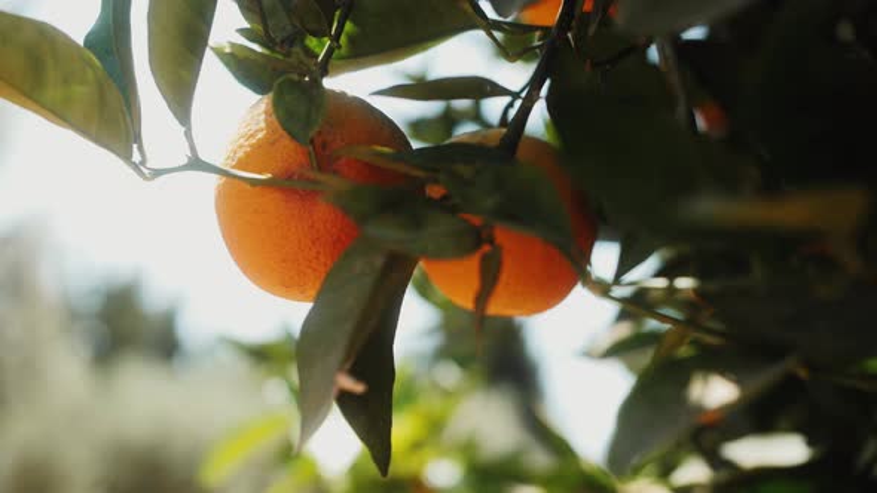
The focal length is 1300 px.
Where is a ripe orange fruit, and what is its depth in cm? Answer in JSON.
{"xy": [290, 214], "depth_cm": 47.9}
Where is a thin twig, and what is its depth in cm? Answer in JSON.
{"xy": [657, 315], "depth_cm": 41.7}
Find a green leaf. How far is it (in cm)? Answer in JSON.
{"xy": [491, 187], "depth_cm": 38.2}
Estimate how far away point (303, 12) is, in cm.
48.8
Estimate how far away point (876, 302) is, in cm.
32.6
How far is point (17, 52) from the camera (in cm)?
47.2
